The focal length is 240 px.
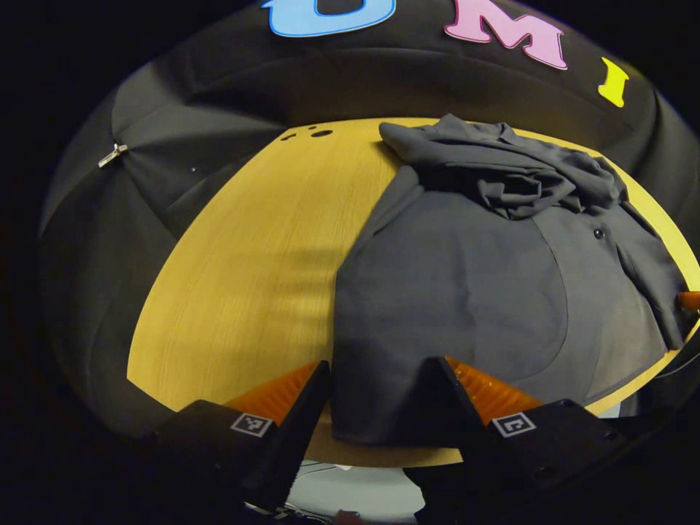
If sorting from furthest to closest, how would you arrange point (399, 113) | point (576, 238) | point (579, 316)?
point (399, 113)
point (576, 238)
point (579, 316)

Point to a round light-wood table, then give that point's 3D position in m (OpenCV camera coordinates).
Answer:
(260, 262), at (-0.087, 0.000, 0.215)

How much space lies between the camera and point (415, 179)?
250 millimetres

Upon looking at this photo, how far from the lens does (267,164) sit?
15.40 inches

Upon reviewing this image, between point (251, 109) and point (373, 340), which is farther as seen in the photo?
point (251, 109)

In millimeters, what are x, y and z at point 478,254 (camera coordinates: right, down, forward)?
(110, -9, 178)

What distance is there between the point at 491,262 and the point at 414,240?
0.071m

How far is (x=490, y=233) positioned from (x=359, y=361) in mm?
174

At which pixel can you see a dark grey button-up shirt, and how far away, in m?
[457, 292], 0.160 m

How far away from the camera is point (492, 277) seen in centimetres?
16.1

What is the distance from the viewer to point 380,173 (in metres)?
0.290

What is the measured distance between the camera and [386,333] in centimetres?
14.8

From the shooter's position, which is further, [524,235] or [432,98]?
[432,98]

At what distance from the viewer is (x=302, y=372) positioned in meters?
0.118

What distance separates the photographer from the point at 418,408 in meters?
0.110

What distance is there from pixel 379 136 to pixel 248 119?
0.399 meters

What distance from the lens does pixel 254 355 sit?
0.502 ft

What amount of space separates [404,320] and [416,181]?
0.612ft

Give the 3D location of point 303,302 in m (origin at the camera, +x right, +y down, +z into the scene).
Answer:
(-0.037, 0.035, 0.178)
